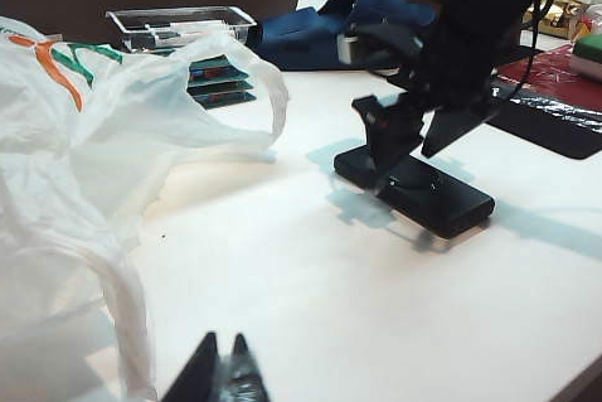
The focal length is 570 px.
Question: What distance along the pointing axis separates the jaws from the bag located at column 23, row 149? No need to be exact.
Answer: About 20 cm, forward only.

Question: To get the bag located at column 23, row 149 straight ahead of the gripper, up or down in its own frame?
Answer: Move the gripper down.

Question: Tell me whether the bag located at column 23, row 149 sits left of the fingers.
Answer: Yes

